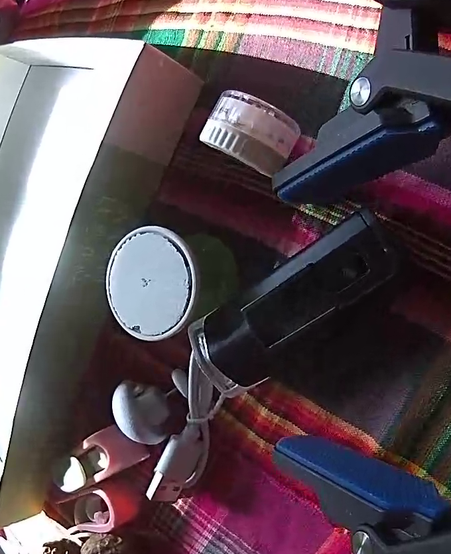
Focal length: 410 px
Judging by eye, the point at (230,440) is 136 mm from the camera.
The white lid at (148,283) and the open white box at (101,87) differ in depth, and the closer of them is the white lid.
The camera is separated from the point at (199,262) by 115 mm.
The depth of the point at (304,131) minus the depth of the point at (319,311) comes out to 23 mm.
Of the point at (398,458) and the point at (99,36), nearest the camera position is the point at (398,458).
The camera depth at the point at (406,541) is 58 mm.
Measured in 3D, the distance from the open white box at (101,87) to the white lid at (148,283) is 115 mm.
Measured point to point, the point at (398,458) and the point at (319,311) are 52 mm apart.
